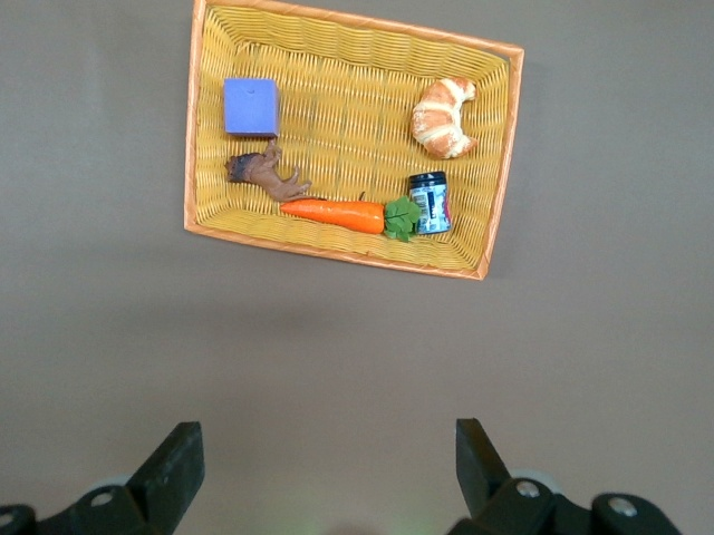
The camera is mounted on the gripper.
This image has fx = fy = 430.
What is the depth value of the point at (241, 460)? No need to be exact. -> 64 cm
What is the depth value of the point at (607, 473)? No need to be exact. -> 66 cm
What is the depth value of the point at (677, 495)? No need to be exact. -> 67 cm
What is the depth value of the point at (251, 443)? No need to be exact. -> 64 cm
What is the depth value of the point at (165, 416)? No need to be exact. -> 63 cm
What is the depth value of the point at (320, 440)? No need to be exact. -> 64 cm
